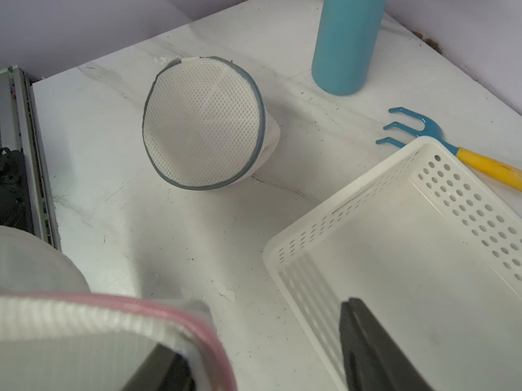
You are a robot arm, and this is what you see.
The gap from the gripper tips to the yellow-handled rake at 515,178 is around 443 mm.
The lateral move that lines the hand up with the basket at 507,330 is 263 mm right.
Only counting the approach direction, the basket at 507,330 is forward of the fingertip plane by 139 mm.
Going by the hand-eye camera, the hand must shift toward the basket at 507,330 down.
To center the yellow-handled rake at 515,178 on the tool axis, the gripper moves 333 mm right and 107 mm down.
